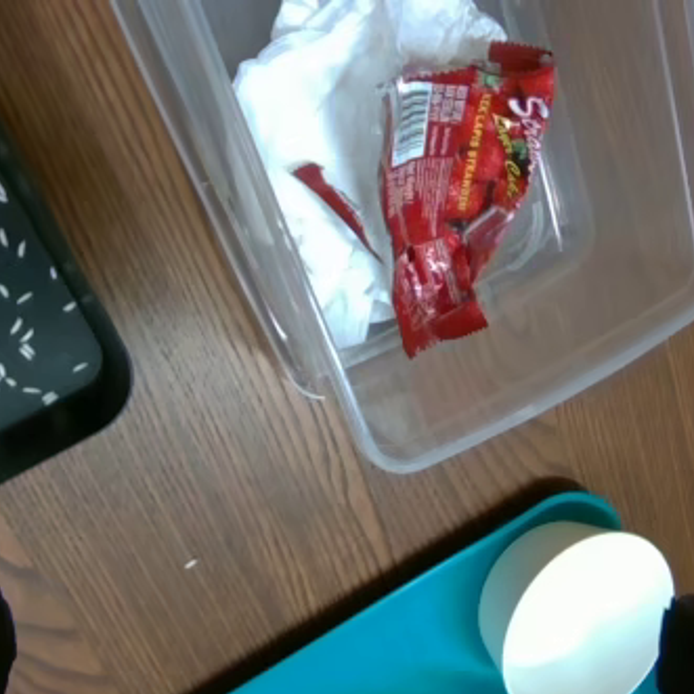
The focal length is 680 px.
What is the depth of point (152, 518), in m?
0.33
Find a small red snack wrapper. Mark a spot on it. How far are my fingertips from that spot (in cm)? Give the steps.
Where the fingertips would meet: pixel (332, 621), depth ≈ 9.5 cm
Small red snack wrapper: pixel (468, 114), depth ≈ 26.7 cm
Ahead = object depth - fingertip depth = 26.7 - 9.5 = 17.2 cm
Right of the fingertips ≈ 5.2 cm
Down from the fingertips ≈ -13.8 cm
Distance = sqrt(ahead^2 + right^2 + down^2) = sqrt(17.2^2 + 5.2^2 + (-13.8)^2) = 22.7 cm
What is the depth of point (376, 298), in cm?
31.9
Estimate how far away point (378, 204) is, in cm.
29.3
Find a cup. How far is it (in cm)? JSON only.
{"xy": [579, 590], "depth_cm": 37.9}
